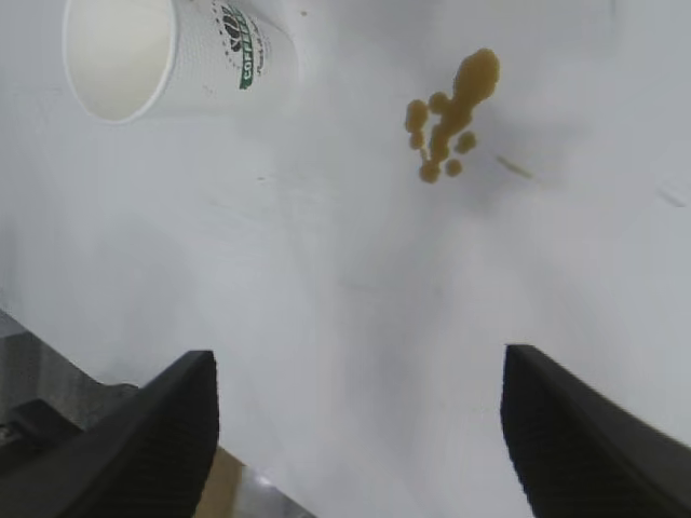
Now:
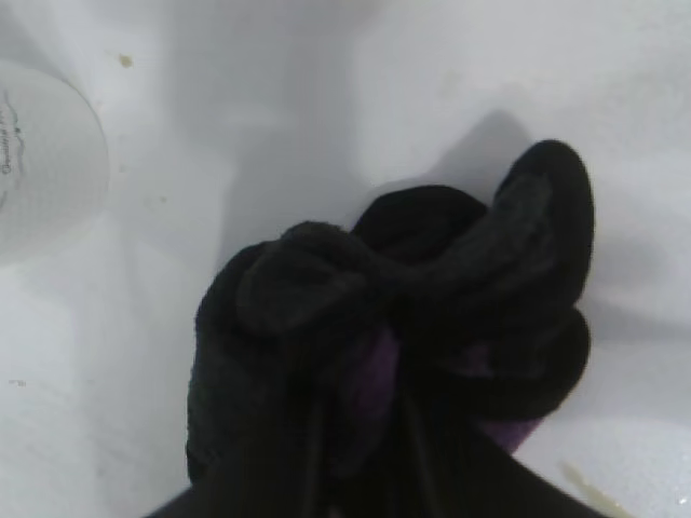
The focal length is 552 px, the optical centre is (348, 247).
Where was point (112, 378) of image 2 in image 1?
[308, 163]
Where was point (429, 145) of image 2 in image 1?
[436, 28]
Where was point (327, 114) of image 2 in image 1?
[394, 23]
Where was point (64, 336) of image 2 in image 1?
[286, 148]
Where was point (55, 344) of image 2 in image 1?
[282, 153]
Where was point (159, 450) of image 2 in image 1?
[330, 192]
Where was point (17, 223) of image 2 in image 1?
[273, 85]
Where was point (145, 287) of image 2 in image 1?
[321, 117]
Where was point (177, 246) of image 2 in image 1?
[334, 95]
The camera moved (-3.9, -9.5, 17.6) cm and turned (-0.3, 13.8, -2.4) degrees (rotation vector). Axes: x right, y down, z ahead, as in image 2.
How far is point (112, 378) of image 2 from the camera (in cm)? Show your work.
In image 1: (308, 163)
Lens distortion: small
Without the rotation = (308, 163) rotated by (0.3, -13.8, 2.4) degrees = (173, 151)
Parallax in y = 151 - 378 = -227 px
Pixels from centre = 151 - 247 = -96 px
Depth = (focal length * move down - pixels from centre * move ahead) / parallax = (552 * (-9.5) - (-96) * 17.6) / (-227) = (-5244 - (-1689.6)) / (-227) = -3554.4 / (-227) = 15.7 cm
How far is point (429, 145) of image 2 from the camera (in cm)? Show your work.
In image 1: (436, 28)
Lens distortion: small
Without the rotation = (436, 28) rotated by (0.3, -13.8, 2.4) degrees = (311, 28)
Parallax in x = 311 - 429 = -118 px
Pixels from centre = 311 - 348 = -37 px
Depth = (focal length * move right - pixels from centre * move ahead) / parallax = (552 * (-3.9) - (-37) * 17.6) / (-118) = (-2152.8 - (-651.2)) / (-118) = -1501.6 / (-118) = 12.7 cm
